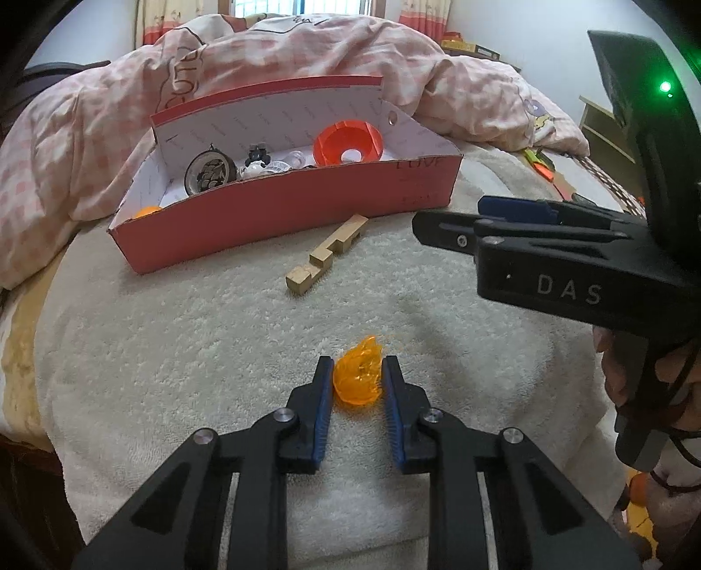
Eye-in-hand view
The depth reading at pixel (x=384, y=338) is 14.3 centimeters.
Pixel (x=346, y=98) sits 25.5 centimeters from the camera.
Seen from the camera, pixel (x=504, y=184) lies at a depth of 26.5 centimeters.
